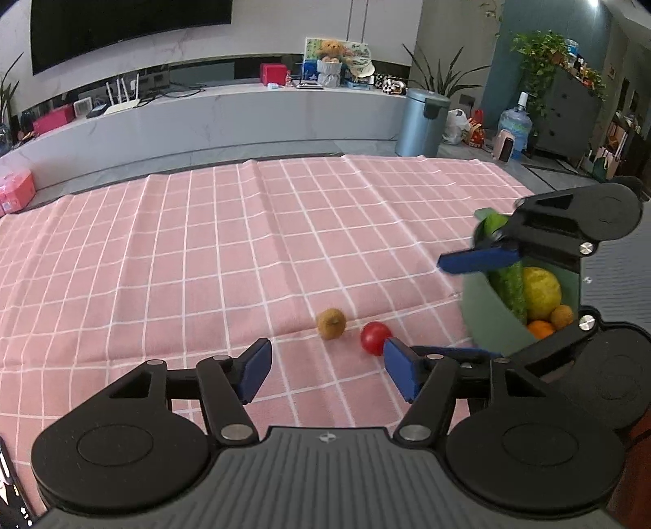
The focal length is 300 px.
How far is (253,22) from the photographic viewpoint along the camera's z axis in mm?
1201

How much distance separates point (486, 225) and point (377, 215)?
0.534 ft

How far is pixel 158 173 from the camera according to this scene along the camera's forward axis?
126.1 cm

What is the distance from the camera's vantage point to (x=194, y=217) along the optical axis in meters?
0.358

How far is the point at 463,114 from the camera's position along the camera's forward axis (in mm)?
1763

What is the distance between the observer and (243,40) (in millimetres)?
1264

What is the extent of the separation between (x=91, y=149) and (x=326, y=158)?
4.790ft

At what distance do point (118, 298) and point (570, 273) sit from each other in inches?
19.72

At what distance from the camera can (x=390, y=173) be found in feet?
1.620

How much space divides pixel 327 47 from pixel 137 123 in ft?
3.671

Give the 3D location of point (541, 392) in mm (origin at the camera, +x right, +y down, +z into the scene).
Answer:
(60, 34, 64)

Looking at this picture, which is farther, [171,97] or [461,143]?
[461,143]

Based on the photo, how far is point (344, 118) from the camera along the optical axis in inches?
61.51

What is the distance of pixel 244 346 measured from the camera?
23.5 cm

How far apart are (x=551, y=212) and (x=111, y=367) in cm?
33.6

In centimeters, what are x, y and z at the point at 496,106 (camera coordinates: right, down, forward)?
(145.2, -140.3, 199.3)

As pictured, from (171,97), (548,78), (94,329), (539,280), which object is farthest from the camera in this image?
(548,78)

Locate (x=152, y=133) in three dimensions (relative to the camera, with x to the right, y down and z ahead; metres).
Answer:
(-0.883, -0.704, 1.253)

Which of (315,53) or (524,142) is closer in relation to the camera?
(315,53)

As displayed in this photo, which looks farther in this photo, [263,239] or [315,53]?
[315,53]

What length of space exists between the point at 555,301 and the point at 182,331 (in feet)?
1.167

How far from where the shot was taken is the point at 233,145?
58.30 inches

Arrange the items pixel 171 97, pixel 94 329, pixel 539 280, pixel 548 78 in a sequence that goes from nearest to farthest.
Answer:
pixel 94 329
pixel 539 280
pixel 171 97
pixel 548 78
